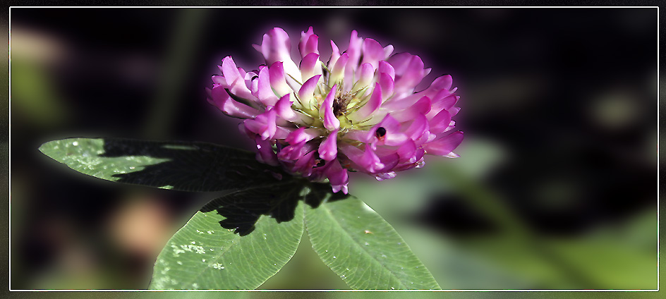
The span of the clover flower head along its longest direction is 0.029 meters.
Going straight from the clover flower head at (338,109) to the magenta petal at (231,104) covers 0.012 meters.
